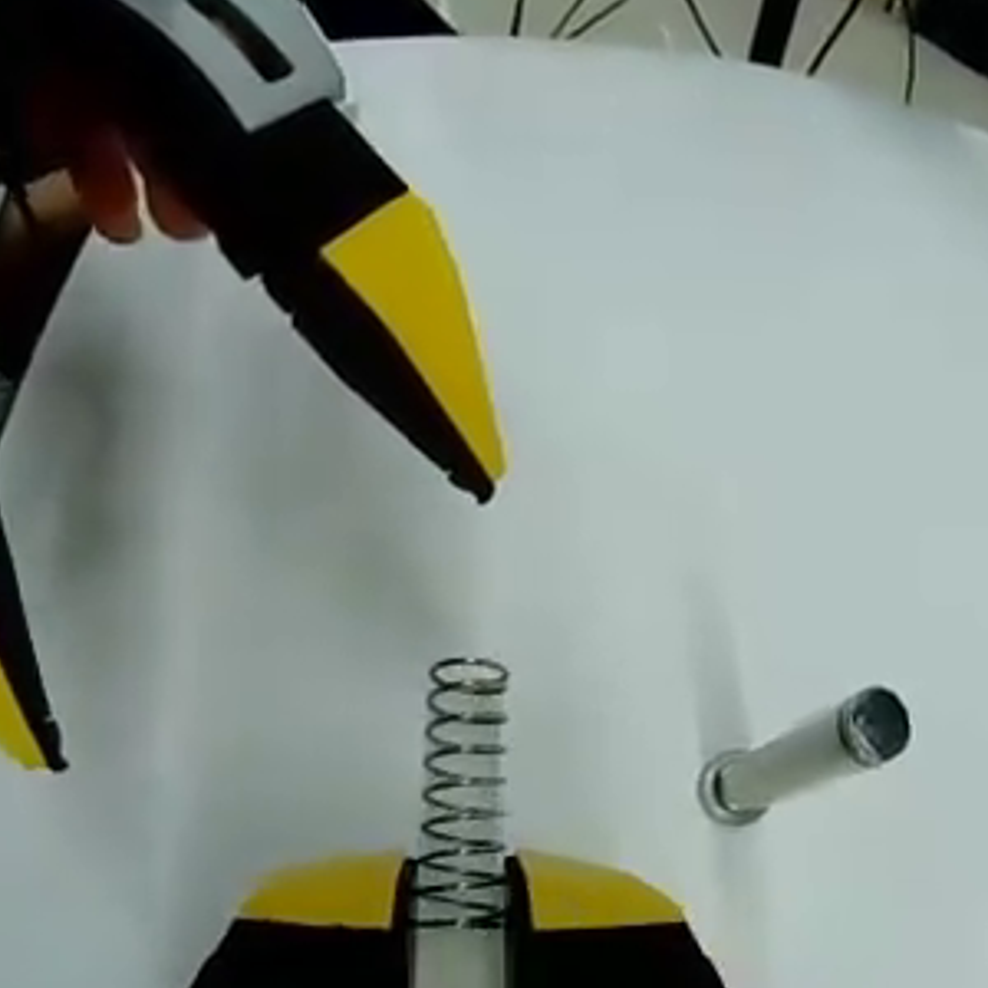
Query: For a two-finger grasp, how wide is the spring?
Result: ~1.6 cm
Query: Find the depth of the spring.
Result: ~14.4 cm
